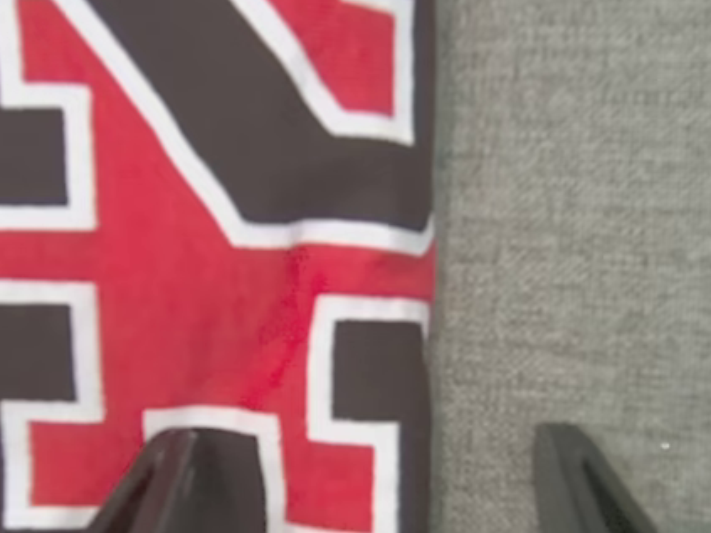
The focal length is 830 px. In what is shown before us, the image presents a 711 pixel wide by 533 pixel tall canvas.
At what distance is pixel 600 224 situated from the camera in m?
0.107

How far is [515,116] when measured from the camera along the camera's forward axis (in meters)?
0.112

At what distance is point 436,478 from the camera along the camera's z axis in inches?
4.12

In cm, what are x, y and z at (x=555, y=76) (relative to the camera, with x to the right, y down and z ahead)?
(2.6, -2.4, 11.2)

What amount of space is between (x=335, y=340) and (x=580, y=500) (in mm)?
34

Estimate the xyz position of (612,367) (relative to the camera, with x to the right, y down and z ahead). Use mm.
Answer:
(32, 12, 102)

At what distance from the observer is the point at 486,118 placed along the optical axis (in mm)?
113

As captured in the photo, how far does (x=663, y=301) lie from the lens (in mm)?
103

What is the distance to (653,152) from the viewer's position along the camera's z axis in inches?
4.21

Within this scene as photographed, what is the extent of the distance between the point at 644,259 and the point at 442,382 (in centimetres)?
2.9

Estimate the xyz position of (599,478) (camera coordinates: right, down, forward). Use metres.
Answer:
(0.027, 0.023, 0.090)

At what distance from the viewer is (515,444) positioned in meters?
0.103

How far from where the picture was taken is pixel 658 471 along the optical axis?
0.099 meters

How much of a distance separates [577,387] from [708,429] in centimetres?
1.6

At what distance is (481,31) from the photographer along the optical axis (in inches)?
4.58
